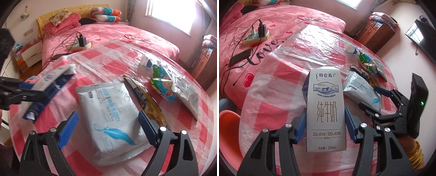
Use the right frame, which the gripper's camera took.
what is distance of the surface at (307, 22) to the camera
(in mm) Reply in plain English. From where the picture was taken, the surface at (307, 22) is about 517 millimetres away.
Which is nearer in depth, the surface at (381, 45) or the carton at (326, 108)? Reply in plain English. Of the two, the surface at (381, 45) and the carton at (326, 108), the one nearest the camera is the carton at (326, 108).
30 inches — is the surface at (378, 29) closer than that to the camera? No.
